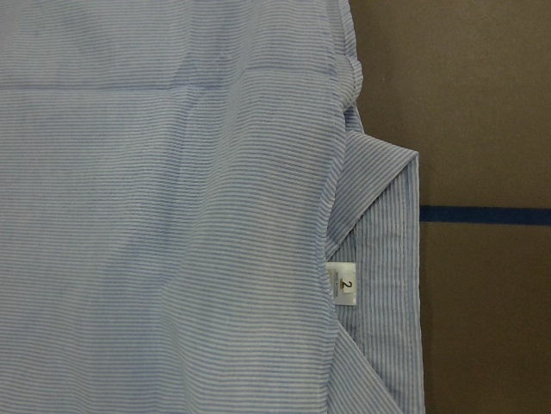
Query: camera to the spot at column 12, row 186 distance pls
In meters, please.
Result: 0.314
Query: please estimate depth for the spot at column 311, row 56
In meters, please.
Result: 0.245
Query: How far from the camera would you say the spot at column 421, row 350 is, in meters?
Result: 0.229
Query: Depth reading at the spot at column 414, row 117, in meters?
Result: 0.251
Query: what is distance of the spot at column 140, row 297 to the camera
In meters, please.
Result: 0.270
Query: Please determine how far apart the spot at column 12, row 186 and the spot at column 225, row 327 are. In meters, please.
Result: 0.218
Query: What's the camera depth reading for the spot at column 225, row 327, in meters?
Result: 0.222
